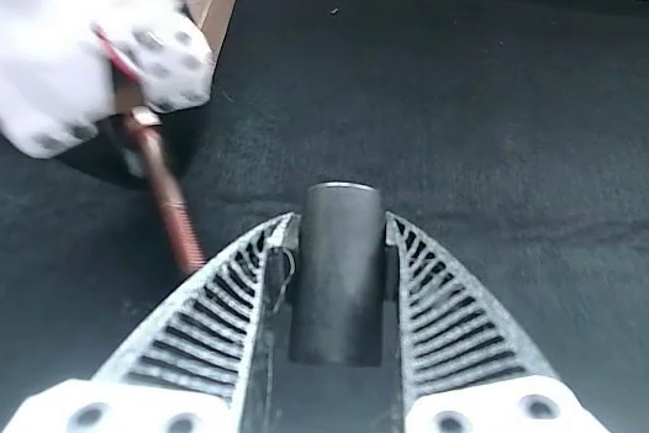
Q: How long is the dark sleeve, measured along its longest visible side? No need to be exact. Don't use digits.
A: Thirty-nine millimetres.
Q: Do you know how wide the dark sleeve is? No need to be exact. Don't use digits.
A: Twenty millimetres.
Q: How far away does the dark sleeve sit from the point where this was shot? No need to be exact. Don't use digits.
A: One hundred twenty-one millimetres.
